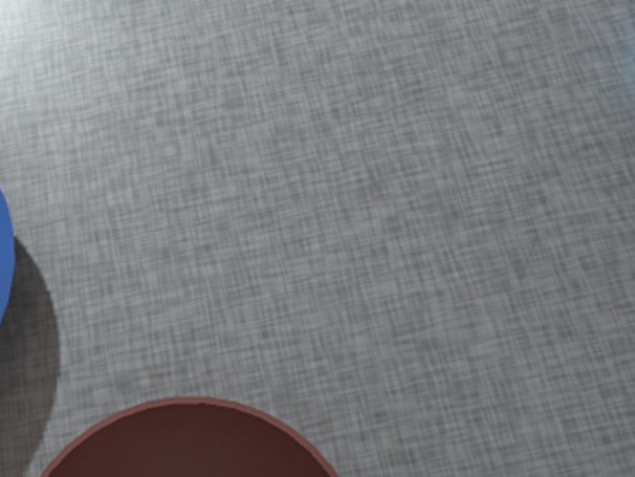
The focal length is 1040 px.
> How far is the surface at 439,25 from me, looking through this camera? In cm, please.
approximately 58.3 cm
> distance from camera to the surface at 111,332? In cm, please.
approximately 50.8 cm
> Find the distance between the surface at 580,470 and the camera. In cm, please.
approximately 46.9 cm
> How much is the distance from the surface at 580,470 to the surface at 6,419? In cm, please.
approximately 26.7 cm
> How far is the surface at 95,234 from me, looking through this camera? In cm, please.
approximately 53.4 cm
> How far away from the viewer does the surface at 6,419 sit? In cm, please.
approximately 49.0 cm
